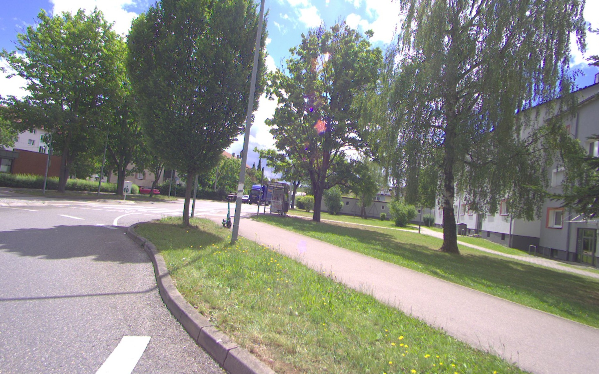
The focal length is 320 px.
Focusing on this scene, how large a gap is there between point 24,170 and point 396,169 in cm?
4046

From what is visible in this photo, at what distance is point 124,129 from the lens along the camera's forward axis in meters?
34.8

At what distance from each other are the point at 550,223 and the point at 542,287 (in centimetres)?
1824

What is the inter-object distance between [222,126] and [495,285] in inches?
365

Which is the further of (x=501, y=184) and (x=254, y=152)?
(x=254, y=152)

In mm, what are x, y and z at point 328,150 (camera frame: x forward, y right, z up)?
(23735, 2148, 2587)

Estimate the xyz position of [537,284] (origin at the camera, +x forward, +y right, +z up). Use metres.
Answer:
(9.42, 6.97, -2.75)

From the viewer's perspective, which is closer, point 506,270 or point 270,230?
point 506,270

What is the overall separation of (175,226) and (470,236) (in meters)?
30.1

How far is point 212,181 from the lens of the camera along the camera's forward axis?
71.6 meters

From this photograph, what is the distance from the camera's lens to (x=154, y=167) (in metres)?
40.7

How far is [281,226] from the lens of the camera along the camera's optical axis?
16378mm

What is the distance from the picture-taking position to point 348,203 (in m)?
57.5

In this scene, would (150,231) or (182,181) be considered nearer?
(150,231)

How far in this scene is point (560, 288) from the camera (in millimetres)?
9125

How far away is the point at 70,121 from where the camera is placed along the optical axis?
26.5 meters

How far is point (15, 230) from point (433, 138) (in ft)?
49.4

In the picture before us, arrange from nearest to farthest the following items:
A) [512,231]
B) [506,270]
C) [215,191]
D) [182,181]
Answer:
1. [506,270]
2. [512,231]
3. [215,191]
4. [182,181]

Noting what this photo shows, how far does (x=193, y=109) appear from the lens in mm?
10323

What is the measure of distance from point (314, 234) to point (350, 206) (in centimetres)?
4372

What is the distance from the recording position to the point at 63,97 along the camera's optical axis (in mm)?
25536

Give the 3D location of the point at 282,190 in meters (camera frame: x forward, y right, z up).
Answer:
(28.10, -1.51, -0.27)

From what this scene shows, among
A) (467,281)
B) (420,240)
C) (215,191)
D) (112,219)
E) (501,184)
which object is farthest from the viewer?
(215,191)
